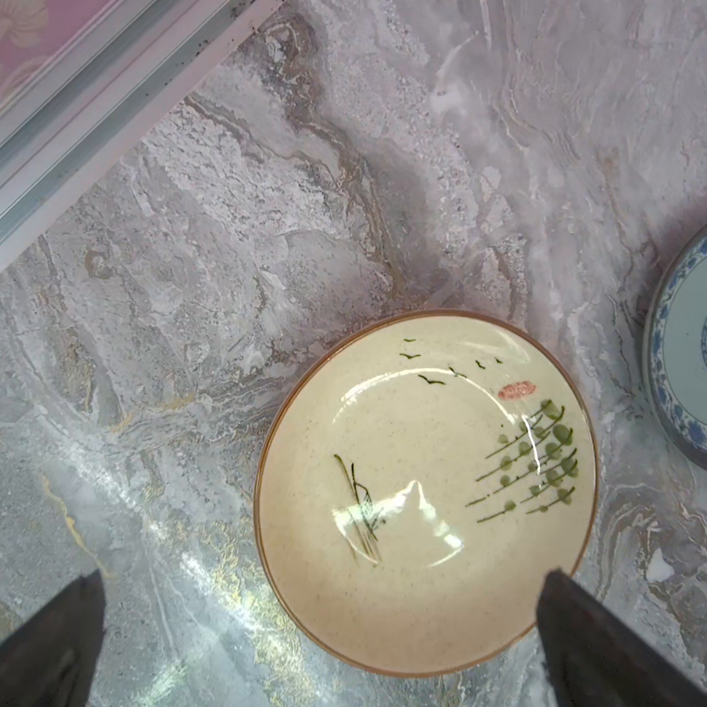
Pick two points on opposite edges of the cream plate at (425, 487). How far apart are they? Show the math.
True span ≈ 17.7 cm
Edges: (315, 640), (536, 342)
Span in the image = √((536 − 315)² + (640 − 342)²) = 371 px
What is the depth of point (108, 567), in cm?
23.8
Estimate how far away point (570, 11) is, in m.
0.24
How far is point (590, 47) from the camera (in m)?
0.24
